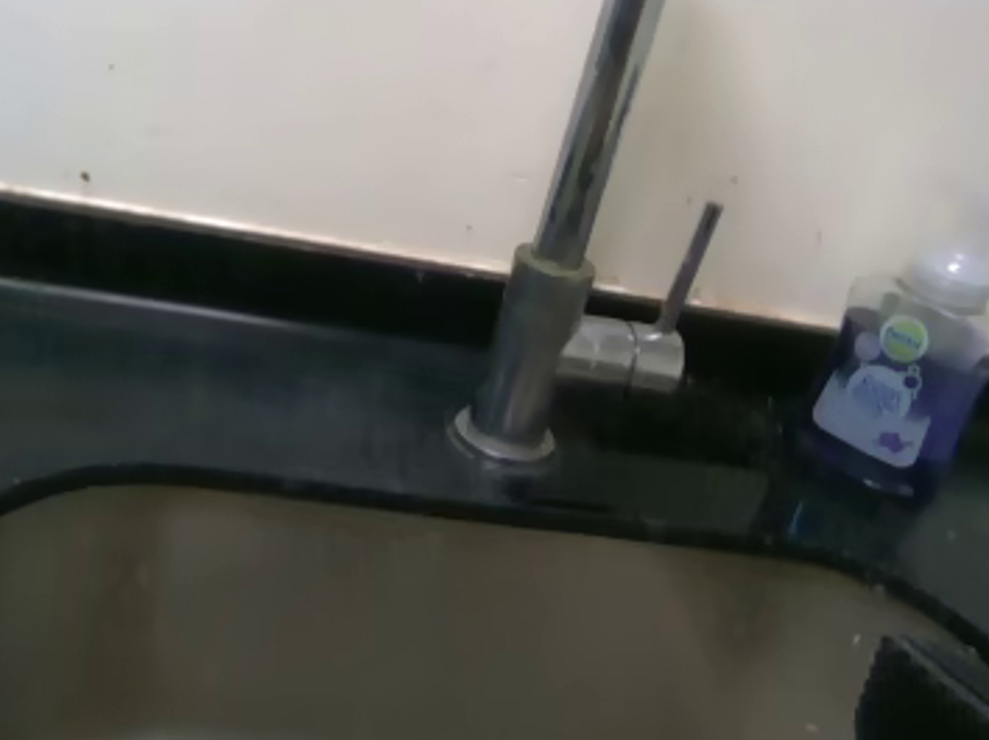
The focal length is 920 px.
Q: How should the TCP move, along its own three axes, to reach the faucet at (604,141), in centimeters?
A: right: 6.9, down: 2.9, forward: 28.7
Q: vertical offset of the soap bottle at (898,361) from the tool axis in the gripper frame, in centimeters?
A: down: 14.1
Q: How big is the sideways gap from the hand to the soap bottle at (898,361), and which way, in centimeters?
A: right: 22.3
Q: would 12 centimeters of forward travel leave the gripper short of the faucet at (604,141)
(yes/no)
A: yes
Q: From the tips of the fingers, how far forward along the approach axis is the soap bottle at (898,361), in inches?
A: 12.2
